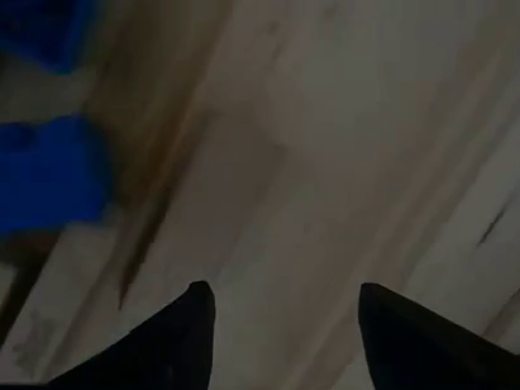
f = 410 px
[INFO] the blue block at (29, 177) observed depth: 0.097 meters
[INFO] the blue block at (29, 177) lateral side: left
[INFO] Aim at the blue block at (29, 177) image vertical direction: up
